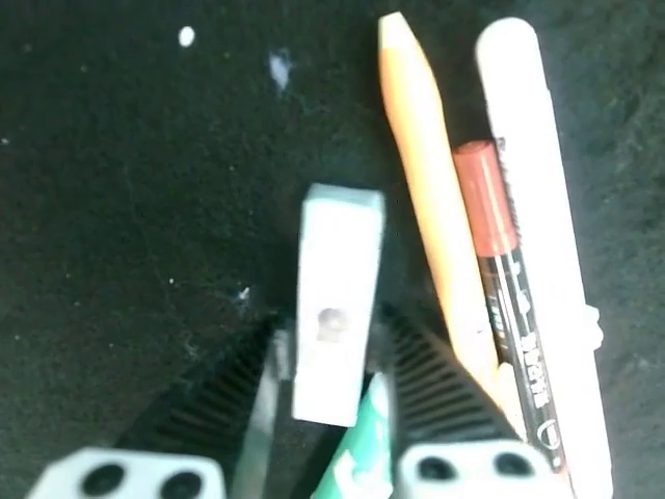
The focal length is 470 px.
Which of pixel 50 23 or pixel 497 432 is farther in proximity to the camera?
pixel 50 23

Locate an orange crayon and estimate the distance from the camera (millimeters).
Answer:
(428, 208), 119 millimeters

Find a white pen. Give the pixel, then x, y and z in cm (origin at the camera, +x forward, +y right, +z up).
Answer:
(540, 177), at (11.4, 5.1, 1.6)

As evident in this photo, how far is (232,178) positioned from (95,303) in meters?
0.058

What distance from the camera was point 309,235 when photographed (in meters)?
0.113

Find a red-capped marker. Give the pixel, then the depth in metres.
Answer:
[499, 261], 0.123 metres

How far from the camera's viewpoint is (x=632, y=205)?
12.9 centimetres

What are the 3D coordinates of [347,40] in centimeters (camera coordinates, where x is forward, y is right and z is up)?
(11.5, 0.4, 5.0)

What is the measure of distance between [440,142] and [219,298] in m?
0.077

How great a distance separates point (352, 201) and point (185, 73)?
0.053m

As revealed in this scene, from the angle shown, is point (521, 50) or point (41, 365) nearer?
point (521, 50)

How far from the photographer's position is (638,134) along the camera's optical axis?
12.3 cm

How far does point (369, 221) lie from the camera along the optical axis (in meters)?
0.113

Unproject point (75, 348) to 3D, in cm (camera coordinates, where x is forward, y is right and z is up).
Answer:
(14.8, -8.0, -3.3)

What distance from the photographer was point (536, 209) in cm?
11.7

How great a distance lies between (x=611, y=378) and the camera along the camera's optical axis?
0.493 ft

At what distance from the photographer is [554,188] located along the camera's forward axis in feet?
0.379

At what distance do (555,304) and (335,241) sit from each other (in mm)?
62

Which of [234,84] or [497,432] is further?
[234,84]

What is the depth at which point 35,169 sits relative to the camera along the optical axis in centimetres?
12.8
